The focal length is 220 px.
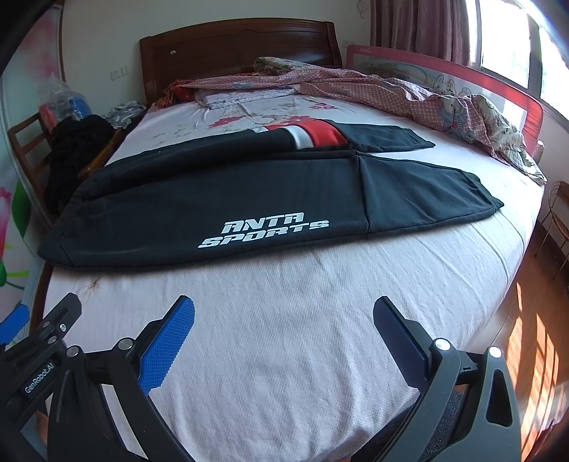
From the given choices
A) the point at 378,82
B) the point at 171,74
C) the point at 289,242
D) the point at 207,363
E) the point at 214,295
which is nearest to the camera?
the point at 207,363

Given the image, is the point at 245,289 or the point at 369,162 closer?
the point at 245,289

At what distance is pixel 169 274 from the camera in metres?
0.206

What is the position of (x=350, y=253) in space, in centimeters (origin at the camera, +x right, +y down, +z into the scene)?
(6.8, 1.5, 22.1)

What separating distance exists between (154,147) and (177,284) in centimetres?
48.7

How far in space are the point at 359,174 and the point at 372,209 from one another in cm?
9.1

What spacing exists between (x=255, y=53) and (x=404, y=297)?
200.7cm

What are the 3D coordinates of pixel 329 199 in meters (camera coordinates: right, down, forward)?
(0.058, -0.050, 0.276)

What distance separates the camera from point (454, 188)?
30.3 cm

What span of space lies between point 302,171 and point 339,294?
210 mm

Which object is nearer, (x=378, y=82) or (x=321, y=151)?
(x=321, y=151)

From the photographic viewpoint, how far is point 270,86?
0.964 meters

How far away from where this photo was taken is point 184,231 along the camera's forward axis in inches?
9.53

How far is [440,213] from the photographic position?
251 millimetres

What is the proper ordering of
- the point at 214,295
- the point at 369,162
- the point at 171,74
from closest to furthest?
the point at 214,295 → the point at 369,162 → the point at 171,74

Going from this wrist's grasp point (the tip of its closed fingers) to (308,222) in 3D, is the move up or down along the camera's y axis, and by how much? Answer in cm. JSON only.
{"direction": "up", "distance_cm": 5.5}

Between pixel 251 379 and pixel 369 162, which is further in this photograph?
pixel 369 162

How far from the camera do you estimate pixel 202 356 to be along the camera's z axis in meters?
0.151

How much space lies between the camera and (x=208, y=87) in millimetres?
983

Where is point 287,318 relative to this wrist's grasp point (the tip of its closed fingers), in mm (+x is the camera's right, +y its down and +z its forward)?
(1, 30, 46)

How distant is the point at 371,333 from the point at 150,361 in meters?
0.162

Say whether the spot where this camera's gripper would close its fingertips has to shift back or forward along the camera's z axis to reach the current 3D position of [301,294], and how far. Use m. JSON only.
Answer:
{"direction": "forward", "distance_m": 0.062}

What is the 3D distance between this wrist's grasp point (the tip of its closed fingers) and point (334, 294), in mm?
74

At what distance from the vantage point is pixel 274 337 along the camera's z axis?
0.165m

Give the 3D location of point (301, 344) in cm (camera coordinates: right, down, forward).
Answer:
(1.3, 8.4, 16.0)

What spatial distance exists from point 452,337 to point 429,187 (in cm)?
24.1

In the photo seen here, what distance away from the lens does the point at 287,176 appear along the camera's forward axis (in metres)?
0.322
